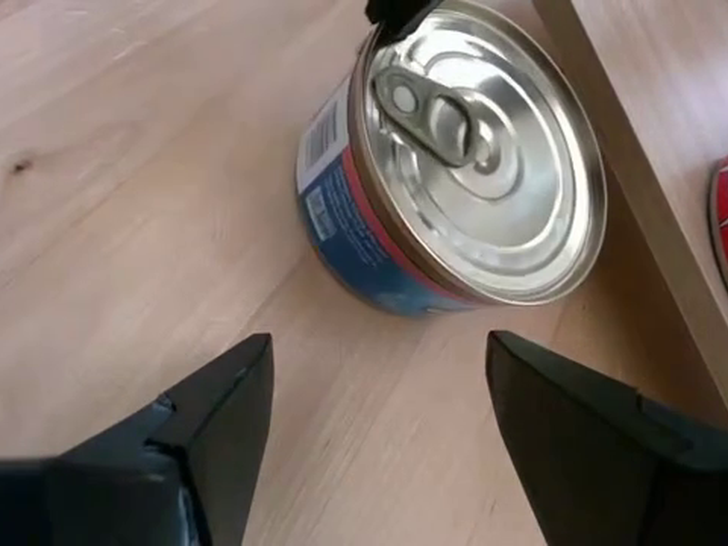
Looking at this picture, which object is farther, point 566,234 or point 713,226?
point 713,226

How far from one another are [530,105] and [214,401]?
0.117 meters

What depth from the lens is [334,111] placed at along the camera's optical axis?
0.411 feet

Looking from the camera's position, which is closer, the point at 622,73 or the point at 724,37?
the point at 622,73

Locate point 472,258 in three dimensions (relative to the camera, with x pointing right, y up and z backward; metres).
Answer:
(0.026, 0.003, -0.119)

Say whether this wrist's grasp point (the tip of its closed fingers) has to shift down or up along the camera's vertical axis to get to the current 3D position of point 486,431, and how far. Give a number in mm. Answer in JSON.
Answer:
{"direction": "down", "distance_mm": 33}

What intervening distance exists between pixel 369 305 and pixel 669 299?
170mm

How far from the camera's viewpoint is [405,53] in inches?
4.86

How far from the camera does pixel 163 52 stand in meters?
0.134

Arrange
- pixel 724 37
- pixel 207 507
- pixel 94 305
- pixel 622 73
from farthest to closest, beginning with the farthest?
pixel 724 37, pixel 622 73, pixel 94 305, pixel 207 507

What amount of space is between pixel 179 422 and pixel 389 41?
0.100m

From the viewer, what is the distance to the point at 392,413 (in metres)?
0.146

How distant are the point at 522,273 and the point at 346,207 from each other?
4.7 centimetres

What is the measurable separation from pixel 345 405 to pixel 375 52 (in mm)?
93

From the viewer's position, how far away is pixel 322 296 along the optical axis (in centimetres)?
14.3

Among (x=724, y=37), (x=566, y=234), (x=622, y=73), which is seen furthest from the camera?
(x=724, y=37)

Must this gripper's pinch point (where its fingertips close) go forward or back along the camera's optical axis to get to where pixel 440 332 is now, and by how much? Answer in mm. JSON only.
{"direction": "forward", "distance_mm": 54}

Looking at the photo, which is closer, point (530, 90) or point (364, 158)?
point (364, 158)

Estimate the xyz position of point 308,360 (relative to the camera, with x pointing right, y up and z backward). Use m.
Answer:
(-0.016, -0.024, -0.136)

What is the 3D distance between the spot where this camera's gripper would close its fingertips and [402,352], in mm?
45

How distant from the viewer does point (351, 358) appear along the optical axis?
0.143 meters

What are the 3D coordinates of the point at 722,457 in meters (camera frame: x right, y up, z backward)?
(0.042, -0.021, -0.060)

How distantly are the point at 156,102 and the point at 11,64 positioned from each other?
3.4 cm

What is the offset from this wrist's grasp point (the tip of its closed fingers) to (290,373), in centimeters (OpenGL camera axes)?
(-2.2, -0.9, -2.2)

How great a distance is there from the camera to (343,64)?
16.8 cm

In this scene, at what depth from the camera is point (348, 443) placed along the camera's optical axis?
13.6cm

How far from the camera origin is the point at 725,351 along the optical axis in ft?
0.577
